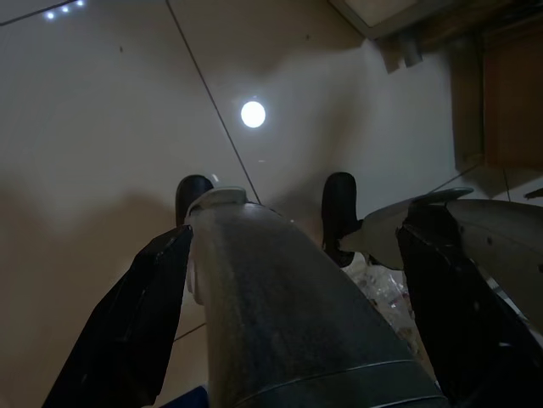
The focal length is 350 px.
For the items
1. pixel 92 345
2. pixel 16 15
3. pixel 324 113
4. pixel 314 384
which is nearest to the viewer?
pixel 92 345

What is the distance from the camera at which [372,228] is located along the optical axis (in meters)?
0.486

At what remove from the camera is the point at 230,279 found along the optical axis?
0.135 metres

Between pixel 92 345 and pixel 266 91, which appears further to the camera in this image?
pixel 266 91

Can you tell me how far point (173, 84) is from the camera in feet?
1.808

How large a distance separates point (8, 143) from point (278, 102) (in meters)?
0.413

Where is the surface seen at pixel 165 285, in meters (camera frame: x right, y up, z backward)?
(-0.028, -0.021, -0.087)

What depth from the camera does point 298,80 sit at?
0.612 metres

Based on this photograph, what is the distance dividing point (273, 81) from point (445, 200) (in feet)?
1.194

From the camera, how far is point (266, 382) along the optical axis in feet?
0.310

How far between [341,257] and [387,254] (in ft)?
0.578

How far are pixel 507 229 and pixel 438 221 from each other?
0.268 ft

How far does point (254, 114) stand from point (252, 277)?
0.492 meters

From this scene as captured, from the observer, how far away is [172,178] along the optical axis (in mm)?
557

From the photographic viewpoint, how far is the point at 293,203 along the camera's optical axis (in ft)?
2.050

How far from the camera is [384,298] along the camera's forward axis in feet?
2.246

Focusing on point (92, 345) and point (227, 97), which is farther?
point (227, 97)

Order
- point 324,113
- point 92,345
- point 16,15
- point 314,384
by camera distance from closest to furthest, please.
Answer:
point 92,345 → point 314,384 → point 16,15 → point 324,113

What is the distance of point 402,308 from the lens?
2.274 feet

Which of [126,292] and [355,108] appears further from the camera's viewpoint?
[355,108]

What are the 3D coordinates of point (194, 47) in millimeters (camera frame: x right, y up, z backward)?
(-130, 251, -556)

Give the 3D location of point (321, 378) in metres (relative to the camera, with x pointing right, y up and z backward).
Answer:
(0.013, -0.048, -0.094)

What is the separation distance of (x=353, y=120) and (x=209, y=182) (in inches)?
11.58
